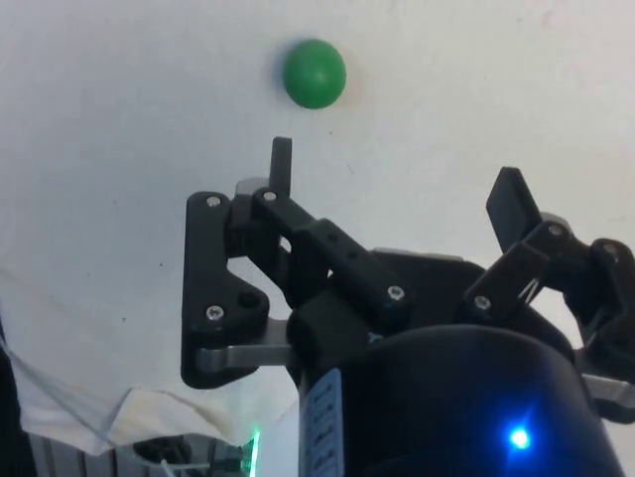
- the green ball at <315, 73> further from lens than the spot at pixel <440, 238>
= no
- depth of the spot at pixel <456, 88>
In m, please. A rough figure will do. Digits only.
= 0.43
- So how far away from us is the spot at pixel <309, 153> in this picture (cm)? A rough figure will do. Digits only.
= 47
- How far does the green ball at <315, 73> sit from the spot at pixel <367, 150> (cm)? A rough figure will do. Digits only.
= 10
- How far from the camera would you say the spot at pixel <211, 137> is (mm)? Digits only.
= 463
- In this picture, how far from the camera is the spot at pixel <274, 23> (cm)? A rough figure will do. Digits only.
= 41
